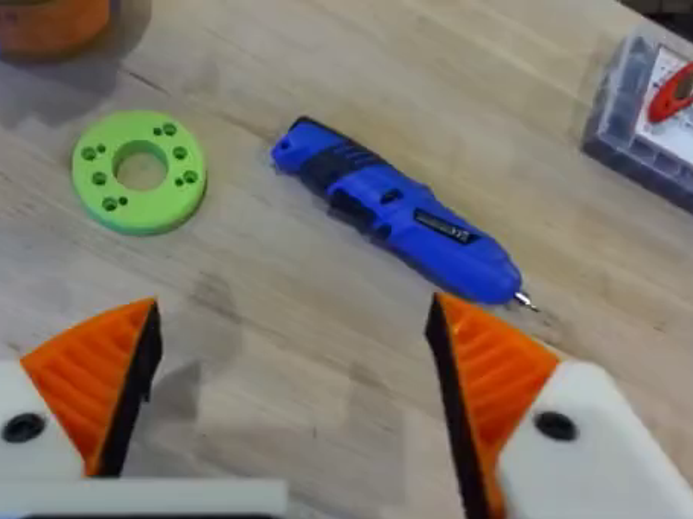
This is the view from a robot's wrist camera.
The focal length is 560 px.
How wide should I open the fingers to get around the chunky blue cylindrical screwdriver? 51 mm, roughly.
